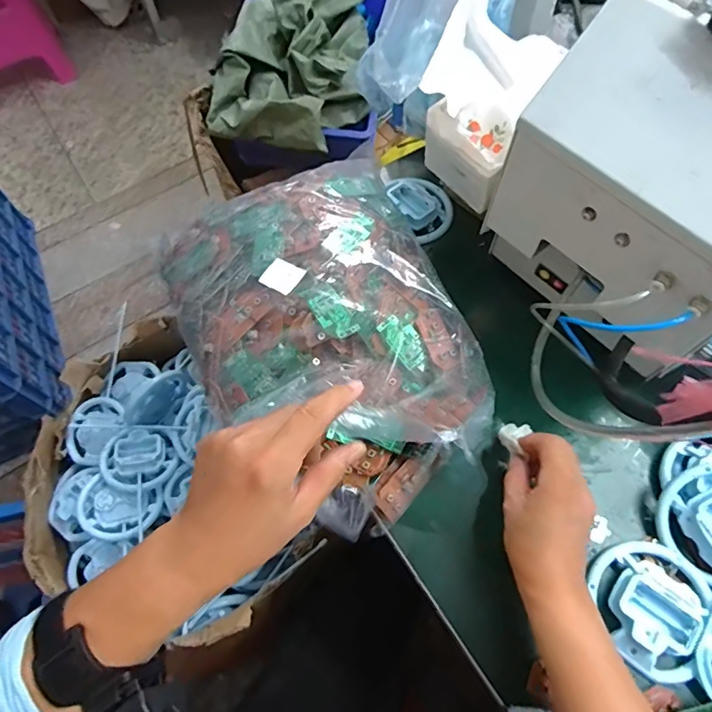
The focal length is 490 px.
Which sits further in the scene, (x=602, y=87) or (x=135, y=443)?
(x=135, y=443)

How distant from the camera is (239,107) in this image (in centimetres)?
92.8

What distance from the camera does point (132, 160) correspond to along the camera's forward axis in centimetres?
174.0

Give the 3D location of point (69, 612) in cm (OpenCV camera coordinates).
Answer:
(-17.2, 15.4, 29.5)

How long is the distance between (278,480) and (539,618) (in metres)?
0.226

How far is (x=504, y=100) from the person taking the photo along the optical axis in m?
0.452

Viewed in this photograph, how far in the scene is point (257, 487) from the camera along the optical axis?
268 millimetres

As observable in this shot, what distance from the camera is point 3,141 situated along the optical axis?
5.947 ft

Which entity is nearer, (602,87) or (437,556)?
(602,87)

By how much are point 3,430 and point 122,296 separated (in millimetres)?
488

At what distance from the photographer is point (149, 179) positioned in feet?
5.598

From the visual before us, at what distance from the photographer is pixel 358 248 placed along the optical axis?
478mm

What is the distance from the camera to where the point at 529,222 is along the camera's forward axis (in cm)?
44.6

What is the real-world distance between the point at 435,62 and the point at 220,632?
0.641m

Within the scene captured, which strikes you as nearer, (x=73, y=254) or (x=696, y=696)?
(x=696, y=696)

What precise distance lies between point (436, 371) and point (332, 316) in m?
0.112

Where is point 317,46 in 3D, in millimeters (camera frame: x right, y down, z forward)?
(-79, -637, 1012)

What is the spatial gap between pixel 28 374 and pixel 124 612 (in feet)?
3.522

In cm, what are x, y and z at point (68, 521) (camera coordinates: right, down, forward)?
(-39.1, 22.5, 66.9)

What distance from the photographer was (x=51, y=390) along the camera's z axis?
1224 millimetres

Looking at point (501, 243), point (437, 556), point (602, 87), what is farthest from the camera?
point (501, 243)

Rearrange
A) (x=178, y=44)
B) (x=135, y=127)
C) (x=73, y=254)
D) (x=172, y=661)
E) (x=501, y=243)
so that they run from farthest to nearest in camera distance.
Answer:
(x=178, y=44) > (x=135, y=127) > (x=73, y=254) > (x=172, y=661) > (x=501, y=243)

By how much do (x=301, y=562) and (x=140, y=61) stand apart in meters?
2.189
